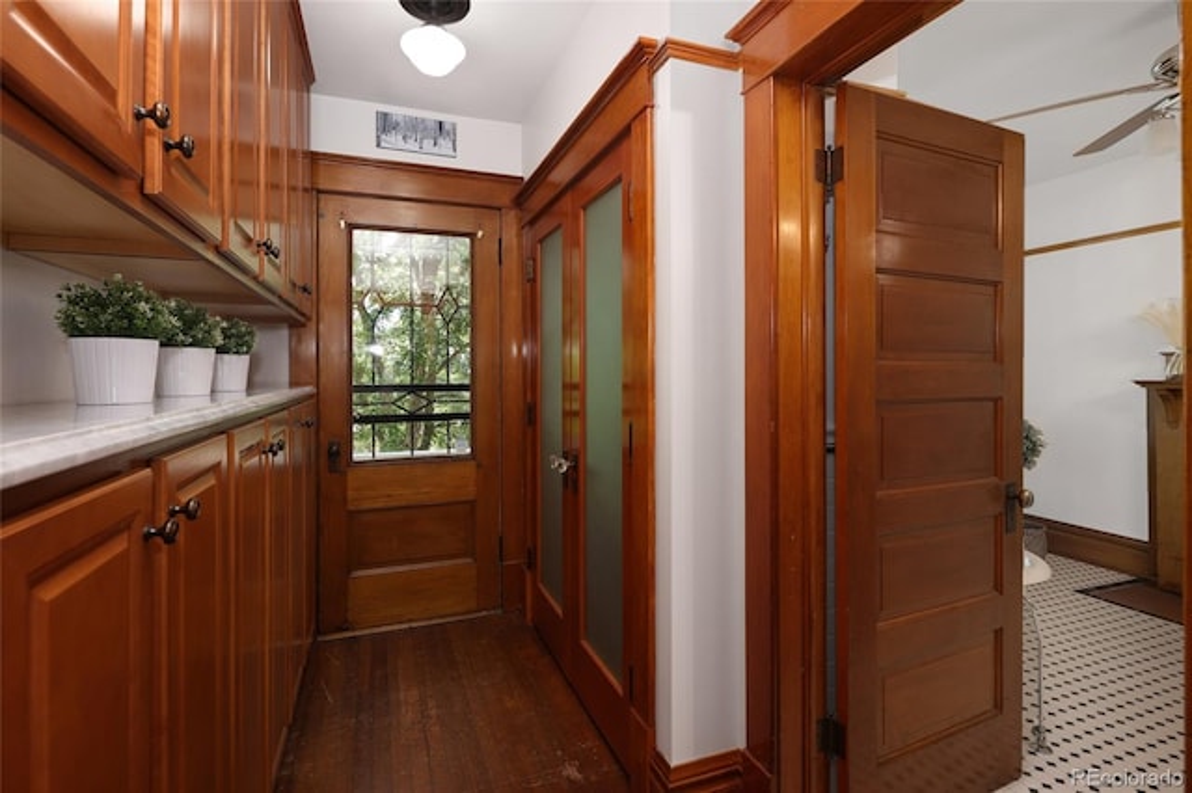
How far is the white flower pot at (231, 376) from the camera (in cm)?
154.8
